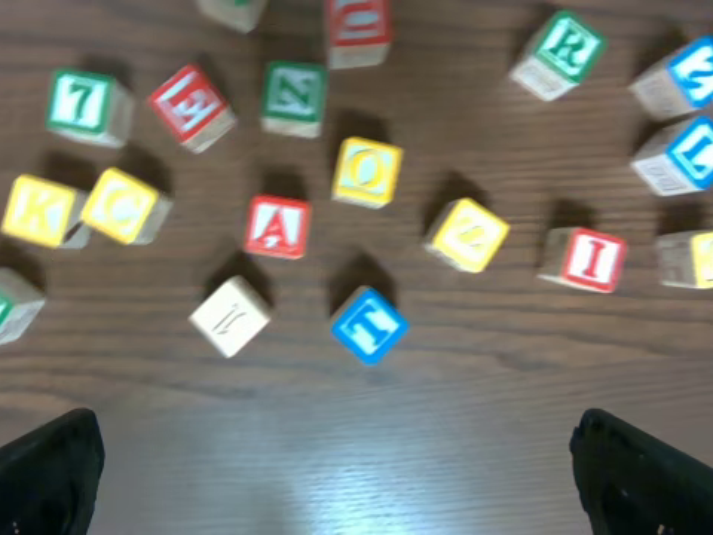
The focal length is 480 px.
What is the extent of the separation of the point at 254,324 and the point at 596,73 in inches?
9.69

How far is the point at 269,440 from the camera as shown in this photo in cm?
28.1

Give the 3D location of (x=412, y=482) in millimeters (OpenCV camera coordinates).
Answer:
(33, 128, 290)

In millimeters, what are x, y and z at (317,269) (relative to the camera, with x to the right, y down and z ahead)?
(-23, 1, 280)

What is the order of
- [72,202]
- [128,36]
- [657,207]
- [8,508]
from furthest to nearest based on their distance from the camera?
[657,207]
[128,36]
[72,202]
[8,508]

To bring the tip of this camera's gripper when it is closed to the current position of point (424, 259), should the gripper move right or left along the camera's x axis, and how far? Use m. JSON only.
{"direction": "right", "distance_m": 0.045}

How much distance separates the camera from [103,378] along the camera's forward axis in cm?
27.0

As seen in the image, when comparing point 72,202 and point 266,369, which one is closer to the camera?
point 72,202

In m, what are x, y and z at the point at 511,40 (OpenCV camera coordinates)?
(0.090, -0.133, 0.286)

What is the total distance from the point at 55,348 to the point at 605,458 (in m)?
0.282

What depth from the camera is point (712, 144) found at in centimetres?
26.7

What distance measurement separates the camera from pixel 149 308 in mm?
271

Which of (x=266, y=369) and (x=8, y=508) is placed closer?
(x=8, y=508)

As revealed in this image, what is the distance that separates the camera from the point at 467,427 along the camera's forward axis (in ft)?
0.956

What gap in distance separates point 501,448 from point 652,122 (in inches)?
8.47

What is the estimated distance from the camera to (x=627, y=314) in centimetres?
29.8

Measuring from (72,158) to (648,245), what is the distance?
0.342 meters

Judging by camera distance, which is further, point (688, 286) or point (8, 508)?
point (688, 286)

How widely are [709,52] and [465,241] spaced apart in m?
0.166

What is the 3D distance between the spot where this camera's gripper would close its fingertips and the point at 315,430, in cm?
19.9

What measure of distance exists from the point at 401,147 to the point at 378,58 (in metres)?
0.051

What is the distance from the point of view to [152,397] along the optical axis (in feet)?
0.896

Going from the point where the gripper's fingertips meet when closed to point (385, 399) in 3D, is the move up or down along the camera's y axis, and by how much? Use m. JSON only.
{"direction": "down", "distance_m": 0.044}

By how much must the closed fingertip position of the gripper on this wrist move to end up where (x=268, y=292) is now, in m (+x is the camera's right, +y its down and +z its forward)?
(-0.046, -0.020, 0.182)

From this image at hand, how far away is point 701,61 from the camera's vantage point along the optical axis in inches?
10.43

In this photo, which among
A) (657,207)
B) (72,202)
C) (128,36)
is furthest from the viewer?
(657,207)

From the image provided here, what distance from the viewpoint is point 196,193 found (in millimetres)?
272
